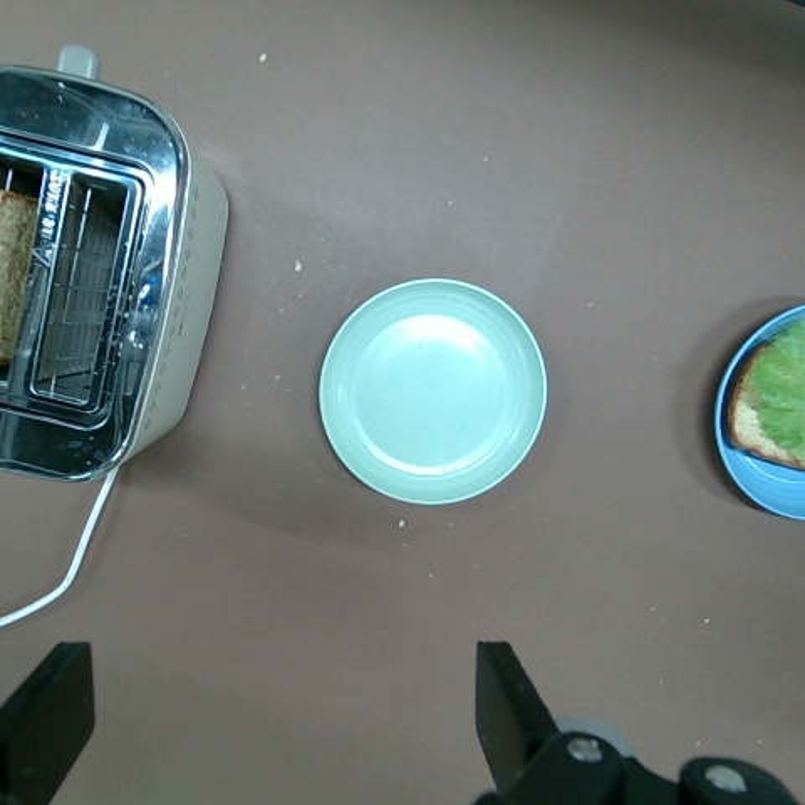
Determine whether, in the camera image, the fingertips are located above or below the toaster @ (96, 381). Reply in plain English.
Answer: The fingertips appear below the toaster @ (96, 381) in the camera image.
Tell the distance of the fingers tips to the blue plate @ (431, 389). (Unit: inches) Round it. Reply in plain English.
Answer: The blue plate @ (431, 389) lies roughly 17 inches from the fingertips.
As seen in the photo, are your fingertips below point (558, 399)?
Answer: Yes.
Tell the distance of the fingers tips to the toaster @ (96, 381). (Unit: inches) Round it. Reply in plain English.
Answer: The toaster @ (96, 381) lies roughly 11 inches from the fingertips.
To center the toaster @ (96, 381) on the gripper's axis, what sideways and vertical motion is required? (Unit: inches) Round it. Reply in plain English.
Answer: Aligning the claw with the toaster @ (96, 381) in the end effector's frame takes 5 inches left and 2 inches up.
